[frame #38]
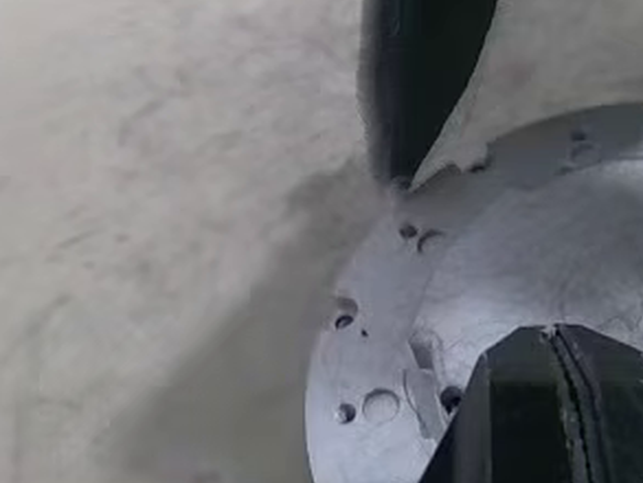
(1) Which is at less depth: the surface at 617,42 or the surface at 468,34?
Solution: The surface at 468,34.
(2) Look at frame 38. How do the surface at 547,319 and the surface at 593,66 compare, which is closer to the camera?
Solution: The surface at 547,319.
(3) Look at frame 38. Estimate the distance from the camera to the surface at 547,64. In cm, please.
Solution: 19.8 cm.
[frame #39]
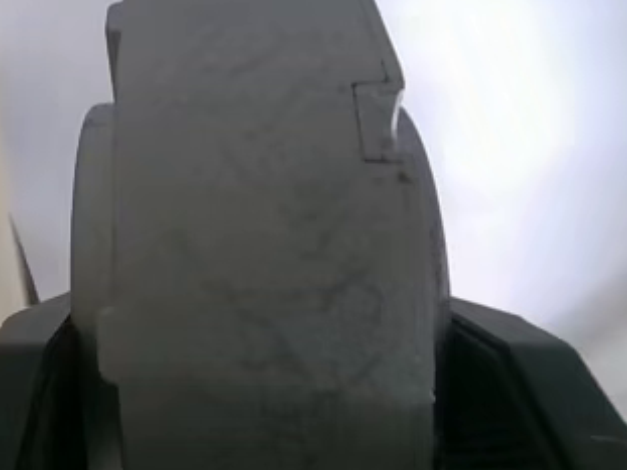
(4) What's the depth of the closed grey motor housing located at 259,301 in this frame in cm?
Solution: 7.7 cm.
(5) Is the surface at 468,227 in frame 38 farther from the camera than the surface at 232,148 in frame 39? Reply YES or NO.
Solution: YES.
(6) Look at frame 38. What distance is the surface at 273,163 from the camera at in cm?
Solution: 20.6 cm.
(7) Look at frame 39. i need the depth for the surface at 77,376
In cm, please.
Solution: 8.4 cm.
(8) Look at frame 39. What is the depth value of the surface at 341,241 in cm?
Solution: 8.1 cm.
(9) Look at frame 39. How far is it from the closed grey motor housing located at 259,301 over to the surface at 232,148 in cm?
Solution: 1.8 cm.
